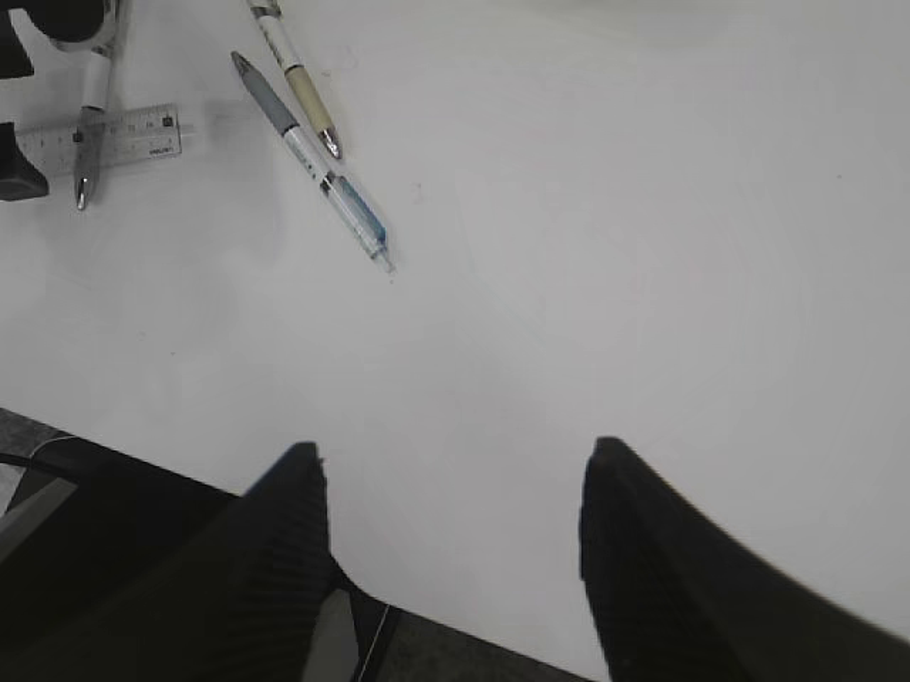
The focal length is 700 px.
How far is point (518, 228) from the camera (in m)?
0.39
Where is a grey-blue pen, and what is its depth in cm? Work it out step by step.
Location: (364, 226)
Endpoints: (238, 53), (393, 265)
Size in pixels = sqrt((393 - 238)^2 + (265 - 53)^2) = 263 px
True size ≈ 14.5 cm
Depth = focal length * true size / size in pixels = 700 * 14.5 / 263 = 38.6 cm
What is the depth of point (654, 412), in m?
0.38
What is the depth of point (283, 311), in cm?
38.2
